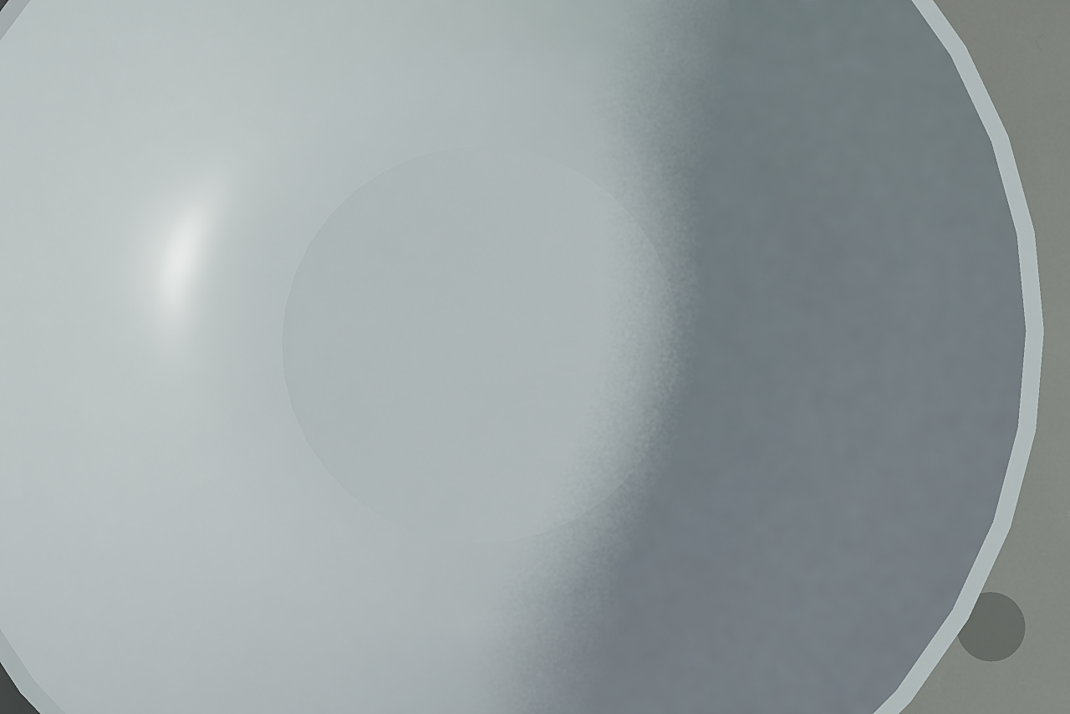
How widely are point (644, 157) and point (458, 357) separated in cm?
5.5

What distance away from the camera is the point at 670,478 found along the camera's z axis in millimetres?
307

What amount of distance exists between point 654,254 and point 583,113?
3.2cm

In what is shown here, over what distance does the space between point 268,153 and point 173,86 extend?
0.93 inches

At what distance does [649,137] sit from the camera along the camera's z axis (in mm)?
310

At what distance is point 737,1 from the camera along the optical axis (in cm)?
28.9

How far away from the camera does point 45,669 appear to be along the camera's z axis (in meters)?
0.260

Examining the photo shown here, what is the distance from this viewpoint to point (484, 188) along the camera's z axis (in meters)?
0.312

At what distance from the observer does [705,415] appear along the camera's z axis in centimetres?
30.8

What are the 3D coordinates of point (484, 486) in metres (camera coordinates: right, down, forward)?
(-0.010, 0.026, 0.308)

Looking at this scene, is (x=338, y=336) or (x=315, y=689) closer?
(x=315, y=689)

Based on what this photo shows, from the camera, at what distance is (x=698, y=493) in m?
0.306

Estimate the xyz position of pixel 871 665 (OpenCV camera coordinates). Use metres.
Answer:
(0.058, 0.053, 0.266)

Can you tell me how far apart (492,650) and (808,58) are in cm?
12.7

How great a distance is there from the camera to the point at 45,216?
0.930 ft

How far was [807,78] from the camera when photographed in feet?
0.948

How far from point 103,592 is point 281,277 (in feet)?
0.234

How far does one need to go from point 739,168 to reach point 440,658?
0.367ft

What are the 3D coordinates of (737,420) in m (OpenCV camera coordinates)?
(0.040, 0.013, 0.307)

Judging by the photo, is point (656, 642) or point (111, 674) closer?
point (111, 674)

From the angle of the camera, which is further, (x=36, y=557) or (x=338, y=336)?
(x=338, y=336)
